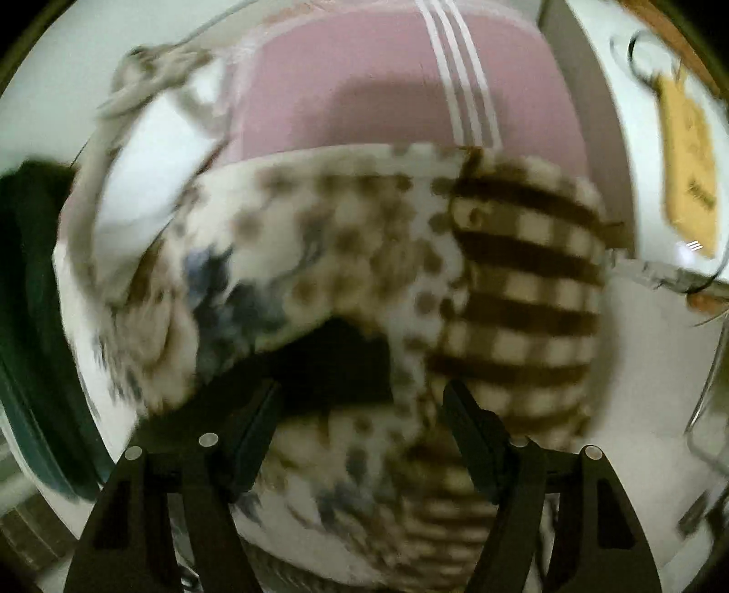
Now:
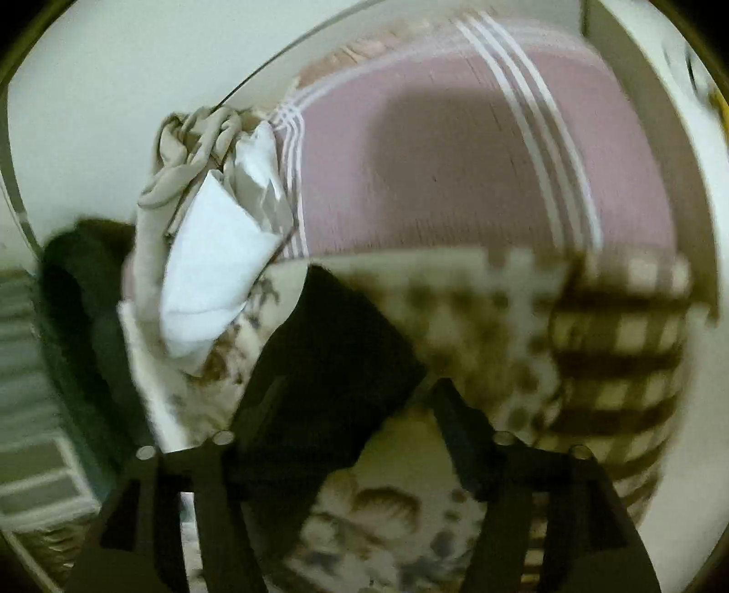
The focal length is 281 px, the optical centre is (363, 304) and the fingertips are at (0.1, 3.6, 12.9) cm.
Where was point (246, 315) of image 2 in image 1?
[173, 224]
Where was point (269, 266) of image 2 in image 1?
[201, 173]
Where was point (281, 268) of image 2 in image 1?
[210, 173]
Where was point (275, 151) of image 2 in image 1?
[225, 79]
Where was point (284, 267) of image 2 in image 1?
[213, 172]
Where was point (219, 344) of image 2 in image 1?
[145, 262]
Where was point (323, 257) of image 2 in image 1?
[249, 159]
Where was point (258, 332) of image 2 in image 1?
[181, 240]
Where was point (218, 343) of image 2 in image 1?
[144, 260]
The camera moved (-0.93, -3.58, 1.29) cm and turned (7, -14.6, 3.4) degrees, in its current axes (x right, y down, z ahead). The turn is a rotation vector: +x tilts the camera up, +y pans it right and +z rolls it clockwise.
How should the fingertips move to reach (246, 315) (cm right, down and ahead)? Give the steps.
In image 1: (173, 224)
Lens distortion: too large to triangulate
Depth ≈ 18.6 cm
Right of the camera ≈ -8.3 cm
Down from the camera ≈ 0.8 cm
Offset = (right, down, depth) − fingertips = (-8.3, 0.8, 18.6) − (0.1, 3.6, 12.9) = (-8.4, -2.8, 5.7) cm
Between the fingers? no
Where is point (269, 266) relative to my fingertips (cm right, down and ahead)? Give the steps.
In image 1: (201, 173)
Lens distortion: too large to triangulate
Depth ≈ 16.9 cm
Right of the camera ≈ -5.9 cm
Down from the camera ≈ -2.4 cm
Offset = (right, down, depth) − fingertips = (-5.9, -2.4, 16.9) − (0.1, 3.6, 12.9) = (-6.0, -6.0, 4.0) cm
Between the fingers? no
